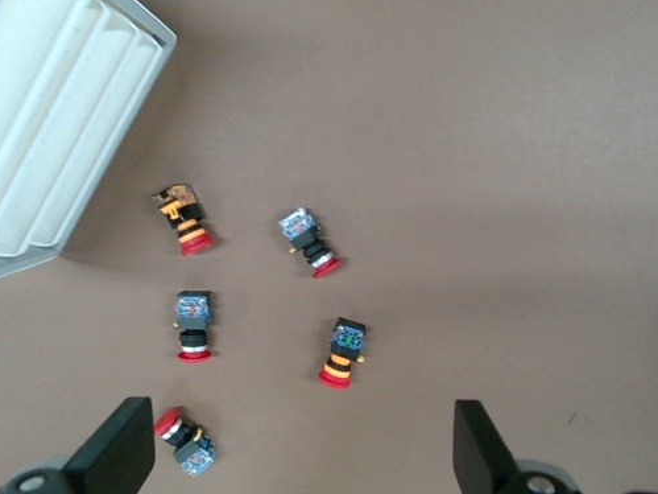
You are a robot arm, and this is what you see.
Could you estimate how far pixel <202, 295> is from the camera?
Answer: approximately 23.1 inches
How much distance separates the camera from pixel <563, 24>?
Answer: approximately 22.0 inches
What's the camera depth reading for pixel <646, 332>?
Answer: approximately 24.4 inches
What's the depth of pixel <638, 81> in this frame?
Answer: approximately 22.5 inches
How far do you reckon pixel <563, 24> is from pixel <147, 180>?
Answer: approximately 19.7 inches
How far is pixel <646, 332> to pixel <638, 81>?
Answer: approximately 11.8 inches
